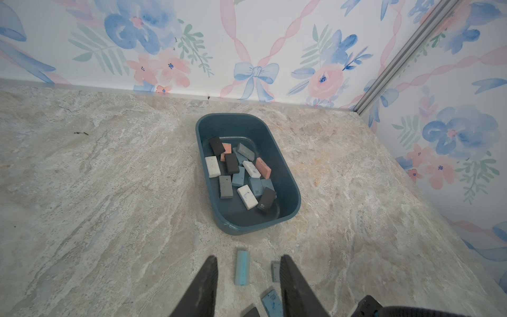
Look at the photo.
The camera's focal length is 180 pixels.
Question: whats the distance gripper tips -> the light blue eraser seen at (242, 278)
Answer: about 21.2cm

Question: is the dark teal plastic storage box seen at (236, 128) on the gripper's right side
Answer: no

Question: Does the dark eraser seen at (268, 195) appear on the left or right relative to the tool tip?
Answer: right

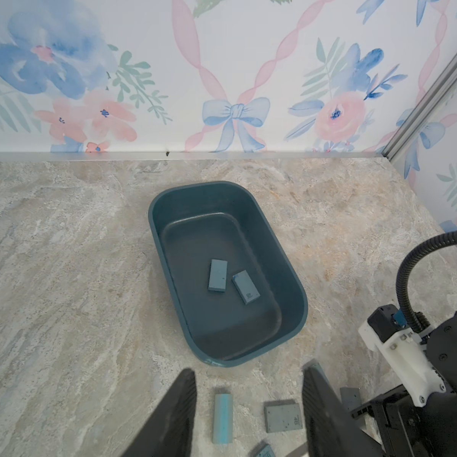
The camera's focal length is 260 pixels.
Question: whats the distance gripper tips -> the teal-blue rectangular eraser seen at (224, 400)
Answer: about 24.1cm

Question: is the dark grey eraser seen at (216, 281) on the gripper's right side
Answer: no

